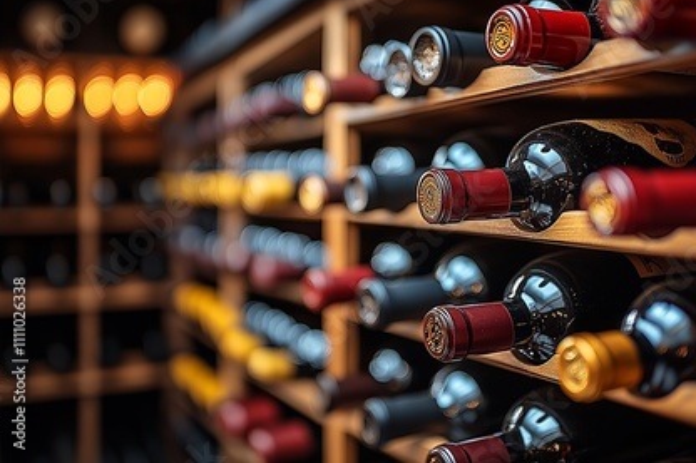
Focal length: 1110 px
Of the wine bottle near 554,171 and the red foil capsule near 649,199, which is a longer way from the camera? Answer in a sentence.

I'd go with the wine bottle.

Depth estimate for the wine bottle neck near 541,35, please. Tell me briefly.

Close to 59.6 centimeters.

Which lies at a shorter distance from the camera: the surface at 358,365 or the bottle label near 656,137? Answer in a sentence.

The bottle label near 656,137 is in front.

